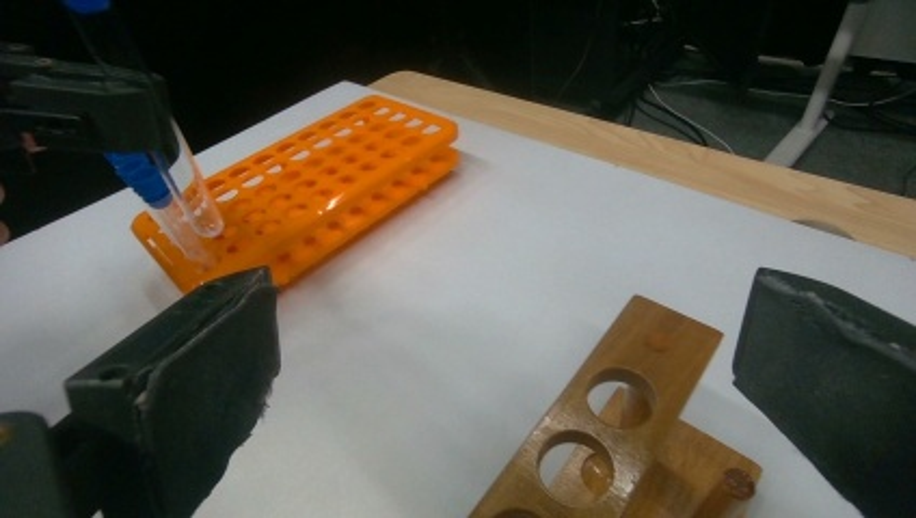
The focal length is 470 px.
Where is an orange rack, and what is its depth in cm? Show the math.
Pixel: (335, 171)
Edge pixels: (166, 276), (453, 121)
Size in pixels = √((453 - 166)² + (276 - 121)²) = 326 px
Actual size ≈ 24.3 cm
Depth = focal length × actual size / size in pixels = 470 × 24.3 / 326 = 35.0 cm
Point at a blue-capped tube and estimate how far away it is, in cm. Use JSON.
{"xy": [147, 180], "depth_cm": 24.6}
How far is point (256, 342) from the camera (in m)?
0.08
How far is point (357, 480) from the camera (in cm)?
23.6
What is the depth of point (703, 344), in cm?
16.8
